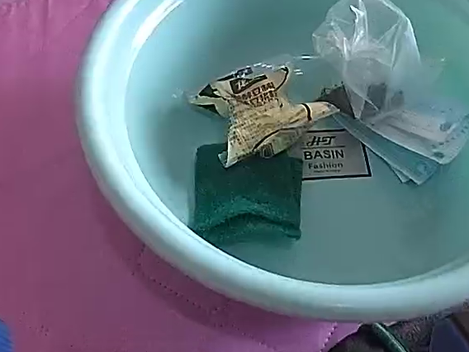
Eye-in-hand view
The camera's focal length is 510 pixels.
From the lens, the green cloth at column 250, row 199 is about 29.5 cm away.
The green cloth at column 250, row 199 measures 6.5 cm across.
